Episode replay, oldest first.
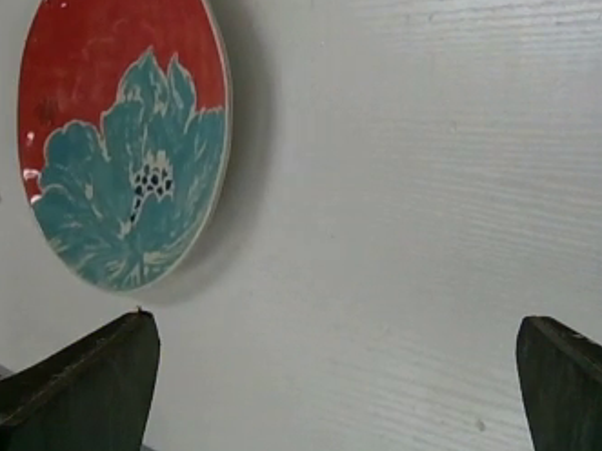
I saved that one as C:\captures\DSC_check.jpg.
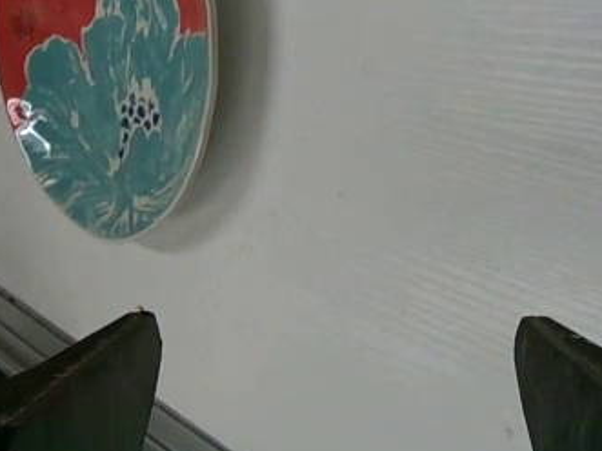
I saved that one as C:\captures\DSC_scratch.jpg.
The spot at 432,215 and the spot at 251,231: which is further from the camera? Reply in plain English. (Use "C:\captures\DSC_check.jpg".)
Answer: The spot at 251,231 sits farther back.
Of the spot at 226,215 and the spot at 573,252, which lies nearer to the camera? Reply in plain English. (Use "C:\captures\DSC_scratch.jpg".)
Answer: Going with the spot at 573,252.
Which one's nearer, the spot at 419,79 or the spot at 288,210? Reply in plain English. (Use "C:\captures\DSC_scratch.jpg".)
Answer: The spot at 419,79, I think.
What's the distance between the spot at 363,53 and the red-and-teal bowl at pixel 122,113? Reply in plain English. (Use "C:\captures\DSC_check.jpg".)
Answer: About 0.177m.
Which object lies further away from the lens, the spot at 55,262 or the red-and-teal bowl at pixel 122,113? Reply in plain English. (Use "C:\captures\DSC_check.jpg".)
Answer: The spot at 55,262 is the more distant one.
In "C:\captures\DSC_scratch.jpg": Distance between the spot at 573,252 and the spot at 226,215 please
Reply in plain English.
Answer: Around 0.178m.
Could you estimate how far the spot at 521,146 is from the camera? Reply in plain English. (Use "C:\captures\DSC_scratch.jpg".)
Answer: It's 0.235m away.
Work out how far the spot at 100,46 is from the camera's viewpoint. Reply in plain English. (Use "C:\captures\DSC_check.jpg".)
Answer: Approximately 0.457m.
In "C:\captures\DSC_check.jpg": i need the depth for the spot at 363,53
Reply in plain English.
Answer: 0.340m, roughly.
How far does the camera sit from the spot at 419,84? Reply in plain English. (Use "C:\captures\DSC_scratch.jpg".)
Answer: Approximately 0.259m.
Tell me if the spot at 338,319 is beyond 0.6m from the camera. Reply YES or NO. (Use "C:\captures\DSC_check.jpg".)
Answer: NO
